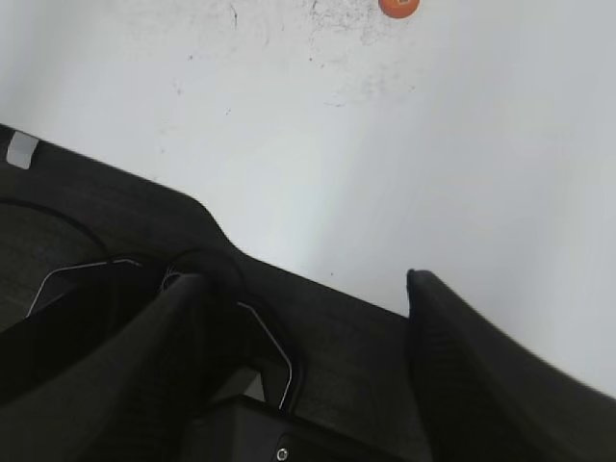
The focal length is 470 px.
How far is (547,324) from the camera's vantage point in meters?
0.31

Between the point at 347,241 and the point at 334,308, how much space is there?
755mm

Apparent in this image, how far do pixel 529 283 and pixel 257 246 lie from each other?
0.18 metres

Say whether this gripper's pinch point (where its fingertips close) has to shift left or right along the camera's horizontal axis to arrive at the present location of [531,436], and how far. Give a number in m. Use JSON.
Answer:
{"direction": "right", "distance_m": 0.029}

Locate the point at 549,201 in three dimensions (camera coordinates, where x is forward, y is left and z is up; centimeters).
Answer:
(31.8, -15.9, 0.8)

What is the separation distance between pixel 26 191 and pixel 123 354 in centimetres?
122.3

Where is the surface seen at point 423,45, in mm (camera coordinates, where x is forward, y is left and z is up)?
(338, -81, 119)

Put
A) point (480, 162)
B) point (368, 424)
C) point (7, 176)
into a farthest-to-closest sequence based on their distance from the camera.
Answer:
point (7, 176), point (368, 424), point (480, 162)

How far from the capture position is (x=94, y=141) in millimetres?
340

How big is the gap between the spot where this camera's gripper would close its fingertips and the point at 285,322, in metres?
0.96

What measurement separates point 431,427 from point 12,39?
39.7 cm

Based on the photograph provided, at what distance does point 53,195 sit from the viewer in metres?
1.12

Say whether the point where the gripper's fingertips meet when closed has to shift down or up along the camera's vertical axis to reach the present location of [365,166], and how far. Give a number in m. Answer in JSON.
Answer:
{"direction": "up", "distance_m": 0.058}

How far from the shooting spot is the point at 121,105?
1.126 feet

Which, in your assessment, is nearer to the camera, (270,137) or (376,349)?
(270,137)

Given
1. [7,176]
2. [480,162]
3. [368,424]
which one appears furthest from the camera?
[7,176]

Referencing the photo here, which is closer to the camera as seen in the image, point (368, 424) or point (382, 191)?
point (382, 191)

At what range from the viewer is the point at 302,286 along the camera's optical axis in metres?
1.06

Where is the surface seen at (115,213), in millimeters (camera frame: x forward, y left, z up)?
(1103, 454, -1)

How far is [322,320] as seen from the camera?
1.05 m

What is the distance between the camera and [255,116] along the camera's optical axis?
0.34 meters

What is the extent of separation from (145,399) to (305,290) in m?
0.99

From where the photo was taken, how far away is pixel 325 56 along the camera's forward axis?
0.34 m

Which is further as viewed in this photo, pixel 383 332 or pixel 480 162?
pixel 383 332

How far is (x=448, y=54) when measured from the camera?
0.34 meters

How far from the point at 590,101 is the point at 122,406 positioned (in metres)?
0.35

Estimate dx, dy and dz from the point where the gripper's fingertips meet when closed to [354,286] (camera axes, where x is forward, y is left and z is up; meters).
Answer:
(0.196, -0.031, -0.024)
